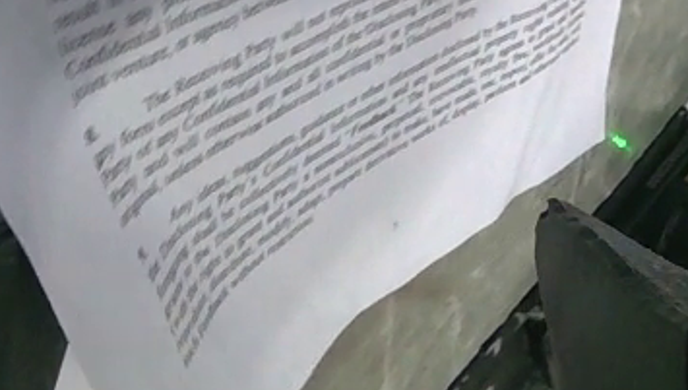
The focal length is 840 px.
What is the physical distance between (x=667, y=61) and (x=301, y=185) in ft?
0.638

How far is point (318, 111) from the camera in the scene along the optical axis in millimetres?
184

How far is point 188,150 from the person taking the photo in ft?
0.533

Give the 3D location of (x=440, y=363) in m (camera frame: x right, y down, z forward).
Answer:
(0.035, 0.060, 0.309)

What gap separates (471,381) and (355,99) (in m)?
0.181

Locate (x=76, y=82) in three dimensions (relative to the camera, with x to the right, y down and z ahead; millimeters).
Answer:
(-44, -19, 137)

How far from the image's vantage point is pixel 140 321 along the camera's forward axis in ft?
0.566

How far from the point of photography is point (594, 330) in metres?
0.117

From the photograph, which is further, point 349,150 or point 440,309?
point 440,309

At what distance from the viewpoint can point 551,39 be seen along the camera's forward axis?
0.244m

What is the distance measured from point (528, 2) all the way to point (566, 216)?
0.108m

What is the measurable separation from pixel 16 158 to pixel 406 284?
14.8 cm

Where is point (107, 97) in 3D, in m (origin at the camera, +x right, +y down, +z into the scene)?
(-0.041, -0.017, 0.142)

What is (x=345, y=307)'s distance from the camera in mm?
235

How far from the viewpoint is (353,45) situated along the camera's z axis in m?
0.182

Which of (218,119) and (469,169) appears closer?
(218,119)

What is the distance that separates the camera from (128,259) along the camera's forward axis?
0.162 metres

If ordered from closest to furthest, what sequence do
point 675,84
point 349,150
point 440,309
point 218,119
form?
point 218,119
point 349,150
point 440,309
point 675,84

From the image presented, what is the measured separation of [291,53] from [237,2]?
2.0cm

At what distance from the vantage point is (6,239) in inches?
4.65

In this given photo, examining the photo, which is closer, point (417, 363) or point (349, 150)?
point (349, 150)

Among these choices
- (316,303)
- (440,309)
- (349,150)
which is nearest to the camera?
(349,150)

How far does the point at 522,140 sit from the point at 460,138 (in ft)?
0.118
